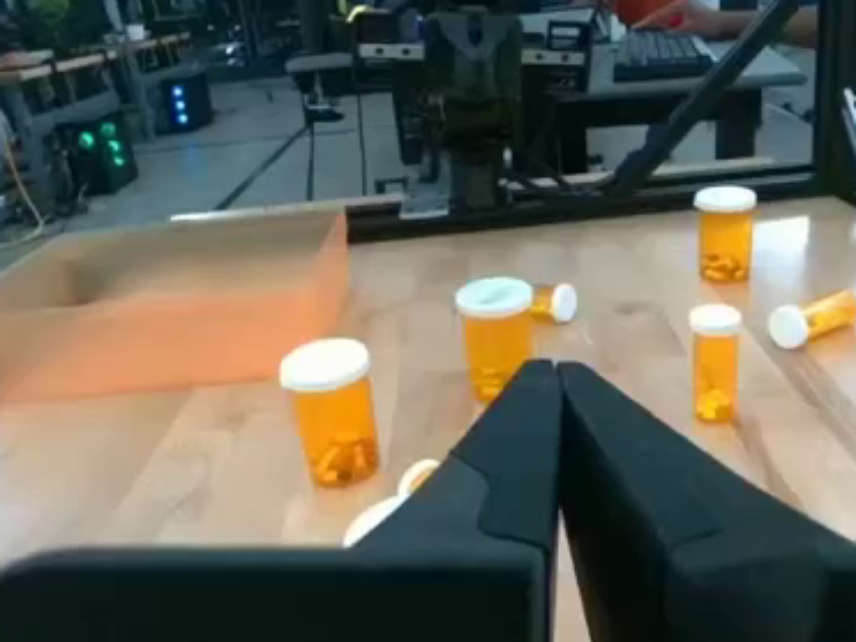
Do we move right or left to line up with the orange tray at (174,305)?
Confirmed: left.
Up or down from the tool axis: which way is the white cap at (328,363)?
For pointing at the white cap at (328,363), the required vertical shift in the gripper frame is down.
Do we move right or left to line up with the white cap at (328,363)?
Confirmed: left.
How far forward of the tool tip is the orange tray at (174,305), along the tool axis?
Looks like 13.6 in.
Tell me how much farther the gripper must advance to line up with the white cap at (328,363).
Close to 9.4 in.
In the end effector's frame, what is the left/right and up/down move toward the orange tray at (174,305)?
The gripper should go 8.5 in to the left and 5.2 in down.
